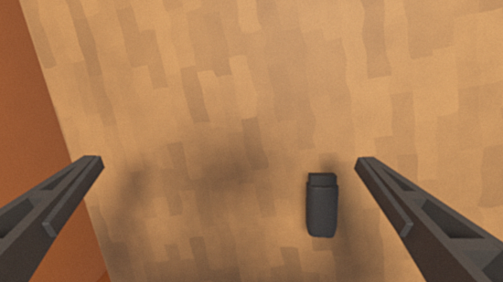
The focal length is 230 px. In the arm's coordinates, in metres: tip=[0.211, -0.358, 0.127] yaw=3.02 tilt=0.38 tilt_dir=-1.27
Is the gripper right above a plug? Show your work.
Plug: at (322, 204)
Where the gripper would land: (243, 135)
Offset right in the image ≈ 0.049 m
Offset up in the image ≈ -0.037 m
Image right, in the arm's axes = (cos(yaw), sin(yaw)) = (cos(3.02), sin(3.02)) = (-0.993, 0.121)
Image up, in the arm's axes = (-sin(yaw), cos(yaw)) = (-0.121, -0.993)
Move = offset right * image right + offset up * image up = 0.049 * (-0.993, 0.121) + (-0.037) * (-0.121, -0.993) = (-0.044, 0.043) m
Goal = tip + move = (0.211, -0.358) + (-0.044, 0.043) = (0.167, -0.315) m
Distance to move = sqrt((-0.044)^2 + 0.043^2) = 0.062 m
Lined up (within 0.02 m)? 0.062 >= 0.02, so no
